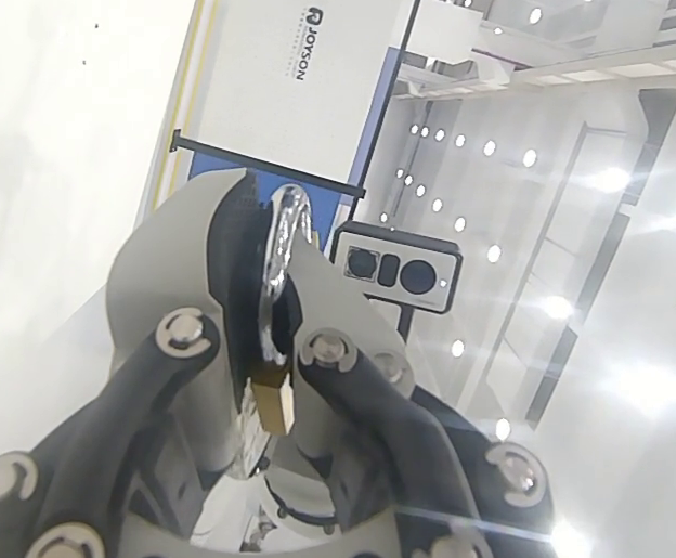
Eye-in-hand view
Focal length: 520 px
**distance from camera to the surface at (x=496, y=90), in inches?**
269.9 inches

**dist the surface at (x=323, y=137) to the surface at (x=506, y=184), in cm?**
413.6 centimeters

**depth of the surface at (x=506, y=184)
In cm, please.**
645.1 centimeters

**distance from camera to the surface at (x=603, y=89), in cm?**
515.7 centimeters

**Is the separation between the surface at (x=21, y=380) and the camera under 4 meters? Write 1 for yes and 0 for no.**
1

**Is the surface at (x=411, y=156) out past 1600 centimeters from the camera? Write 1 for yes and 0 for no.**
0

